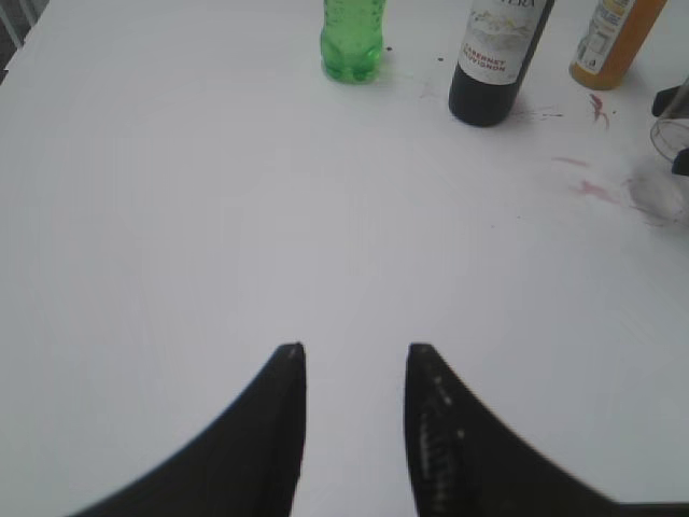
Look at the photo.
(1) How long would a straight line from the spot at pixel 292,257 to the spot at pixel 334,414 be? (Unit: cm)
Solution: 11.0 cm.
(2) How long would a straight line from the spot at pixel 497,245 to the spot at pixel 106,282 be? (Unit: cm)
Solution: 26.2 cm.
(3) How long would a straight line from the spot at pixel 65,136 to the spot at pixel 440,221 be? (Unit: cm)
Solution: 29.8 cm.
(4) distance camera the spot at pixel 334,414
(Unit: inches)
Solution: 11.4 in.
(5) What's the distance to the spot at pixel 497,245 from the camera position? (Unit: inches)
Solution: 14.7 in.
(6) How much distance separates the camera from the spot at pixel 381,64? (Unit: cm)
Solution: 50.6 cm.
